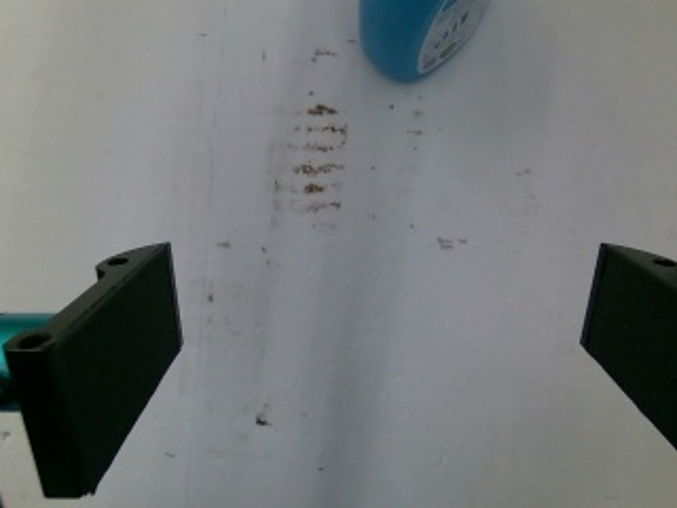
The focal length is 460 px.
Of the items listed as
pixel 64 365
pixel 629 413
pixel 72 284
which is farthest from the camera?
pixel 72 284

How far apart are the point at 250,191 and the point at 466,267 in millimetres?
130

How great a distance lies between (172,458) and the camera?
26.6 cm

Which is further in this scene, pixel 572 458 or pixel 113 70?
pixel 113 70

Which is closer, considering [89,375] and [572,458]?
[89,375]

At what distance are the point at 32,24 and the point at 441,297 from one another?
29.4cm

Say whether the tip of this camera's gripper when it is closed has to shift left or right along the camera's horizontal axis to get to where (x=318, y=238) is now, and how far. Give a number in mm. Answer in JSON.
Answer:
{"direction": "left", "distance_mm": 22}

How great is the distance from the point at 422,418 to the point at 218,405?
11.6 centimetres

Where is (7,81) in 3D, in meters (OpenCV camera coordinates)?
(-0.201, -0.105, 0.277)

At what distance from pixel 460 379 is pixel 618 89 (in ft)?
0.60

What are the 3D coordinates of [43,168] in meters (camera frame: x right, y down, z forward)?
(-0.177, -0.051, 0.274)

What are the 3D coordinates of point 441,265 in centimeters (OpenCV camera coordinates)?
(5.7, 0.7, 25.8)

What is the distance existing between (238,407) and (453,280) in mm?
143

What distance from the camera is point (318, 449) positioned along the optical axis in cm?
26.1

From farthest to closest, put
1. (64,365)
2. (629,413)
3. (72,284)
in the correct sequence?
(72,284) > (629,413) > (64,365)

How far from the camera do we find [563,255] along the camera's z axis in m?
0.25

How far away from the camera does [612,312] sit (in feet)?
0.31

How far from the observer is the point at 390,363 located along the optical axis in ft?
0.85

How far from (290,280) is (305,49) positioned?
13.4cm

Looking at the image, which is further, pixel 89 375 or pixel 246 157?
pixel 246 157

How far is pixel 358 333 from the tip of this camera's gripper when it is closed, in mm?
151

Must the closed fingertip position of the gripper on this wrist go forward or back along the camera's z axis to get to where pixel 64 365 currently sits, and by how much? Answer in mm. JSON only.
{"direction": "back", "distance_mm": 48}

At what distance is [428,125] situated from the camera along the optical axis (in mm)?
259

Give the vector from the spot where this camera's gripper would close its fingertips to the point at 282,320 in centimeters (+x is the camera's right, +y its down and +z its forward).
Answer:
(-4.2, 3.1, 14.9)

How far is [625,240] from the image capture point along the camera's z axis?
25.2cm

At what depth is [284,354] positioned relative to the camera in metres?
0.26

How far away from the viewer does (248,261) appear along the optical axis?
0.869ft
